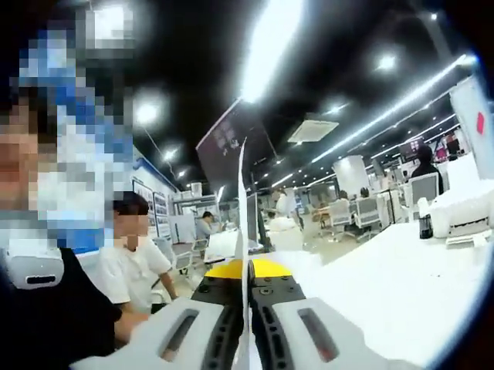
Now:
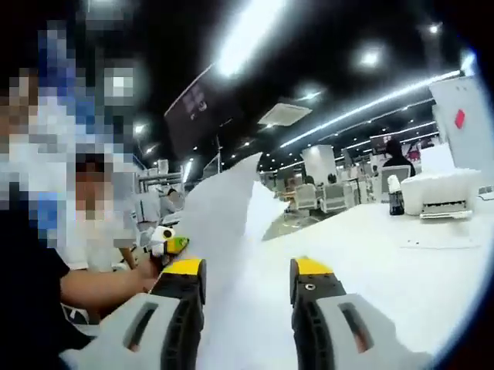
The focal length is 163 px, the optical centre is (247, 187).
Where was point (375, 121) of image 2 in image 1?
[400, 124]
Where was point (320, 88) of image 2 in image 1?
[343, 101]
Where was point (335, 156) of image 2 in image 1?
[365, 164]
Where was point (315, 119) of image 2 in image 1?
[342, 132]
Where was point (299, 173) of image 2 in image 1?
[332, 185]
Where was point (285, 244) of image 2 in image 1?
[321, 277]
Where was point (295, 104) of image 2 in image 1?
[321, 119]
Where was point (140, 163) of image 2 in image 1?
[172, 186]
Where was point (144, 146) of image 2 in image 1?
[176, 170]
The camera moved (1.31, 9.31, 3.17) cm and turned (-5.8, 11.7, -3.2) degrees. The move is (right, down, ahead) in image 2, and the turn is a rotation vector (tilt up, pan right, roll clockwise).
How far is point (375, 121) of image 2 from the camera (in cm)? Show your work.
In image 1: (400, 124)
Lens distortion: too large to triangulate
Estimated depth ≈ 376.9 cm
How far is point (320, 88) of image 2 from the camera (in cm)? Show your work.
In image 1: (343, 101)
Lens distortion: too large to triangulate
Estimated depth ≈ 256.8 cm
